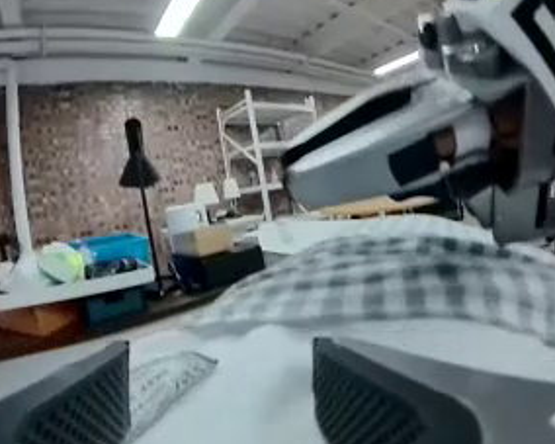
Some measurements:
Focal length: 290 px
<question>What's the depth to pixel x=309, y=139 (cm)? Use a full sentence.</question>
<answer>Pixel x=309, y=139 lies at roughly 19.0 cm from the camera.</answer>
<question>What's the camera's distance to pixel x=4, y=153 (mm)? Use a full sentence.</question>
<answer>The distance from the camera to pixel x=4, y=153 is 1892 mm.</answer>
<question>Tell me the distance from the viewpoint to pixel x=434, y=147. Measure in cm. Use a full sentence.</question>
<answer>From the lens, pixel x=434, y=147 is about 13.3 cm away.</answer>
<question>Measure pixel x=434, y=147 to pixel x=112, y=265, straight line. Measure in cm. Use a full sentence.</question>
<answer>The estimated distance from pixel x=112, y=265 to pixel x=434, y=147 is 71.6 cm.</answer>
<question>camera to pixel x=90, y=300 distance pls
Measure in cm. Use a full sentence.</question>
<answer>In this image, the depth of pixel x=90, y=300 is roughly 58.9 cm.</answer>
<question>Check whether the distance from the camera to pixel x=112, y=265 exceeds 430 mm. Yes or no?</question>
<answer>Yes.</answer>
